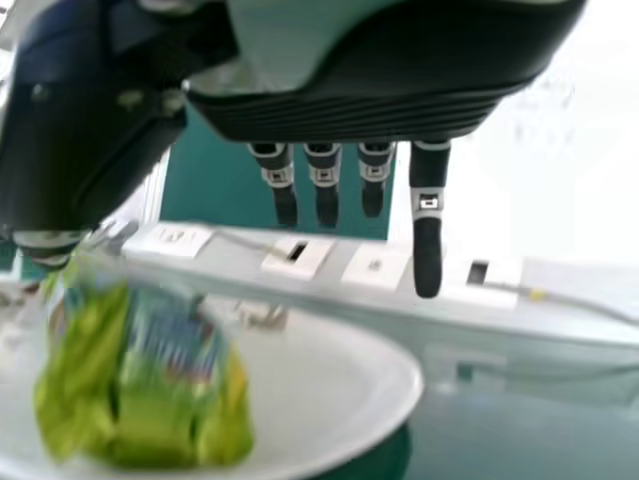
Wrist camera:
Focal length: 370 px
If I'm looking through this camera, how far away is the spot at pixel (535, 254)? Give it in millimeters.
It's about 490 mm away.
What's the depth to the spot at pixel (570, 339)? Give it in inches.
I'd say 14.8 in.
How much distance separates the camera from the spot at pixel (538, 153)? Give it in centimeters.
About 50.6 cm.
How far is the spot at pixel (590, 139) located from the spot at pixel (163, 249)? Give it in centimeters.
My estimate is 81.8 cm.
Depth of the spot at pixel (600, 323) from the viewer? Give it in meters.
That's 0.365 m.
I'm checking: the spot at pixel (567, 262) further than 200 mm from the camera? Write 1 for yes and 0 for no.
1
